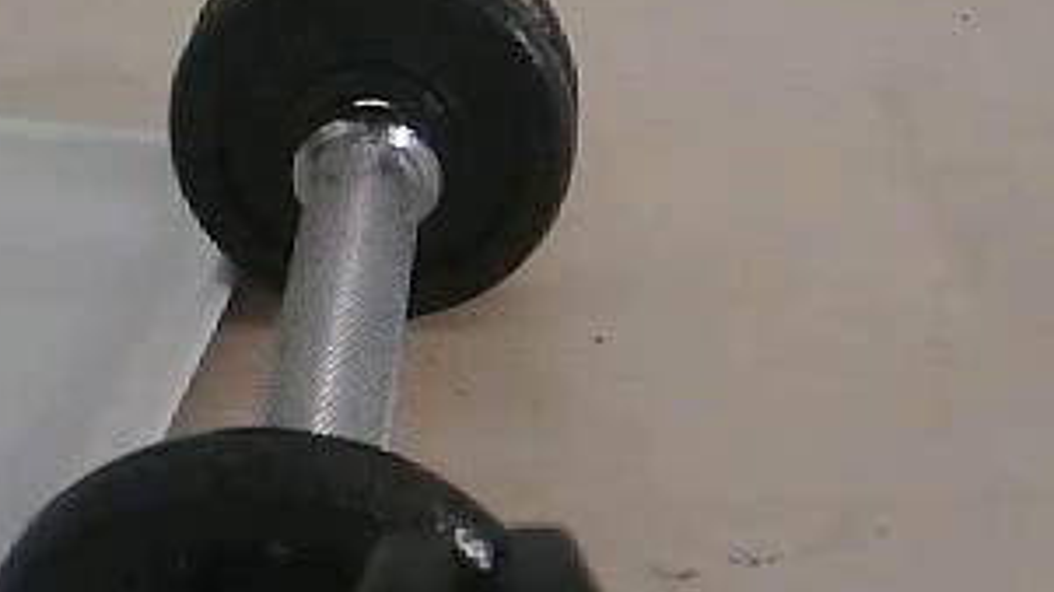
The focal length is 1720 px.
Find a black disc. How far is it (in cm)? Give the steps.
Position in the image: (369, 5)
Opposite edges: (181, 63), (572, 141)
Span in pixels = sqrt((572 - 181)**2 + (141 - 63)**2) = 399 px
Real span ~ 8.9 cm
Depth = focal length * real span / span in pixels = 1720 * 8.9 / 399 = 38.4 cm
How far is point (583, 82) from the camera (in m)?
0.499
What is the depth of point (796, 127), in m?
0.477
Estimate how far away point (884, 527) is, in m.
0.357
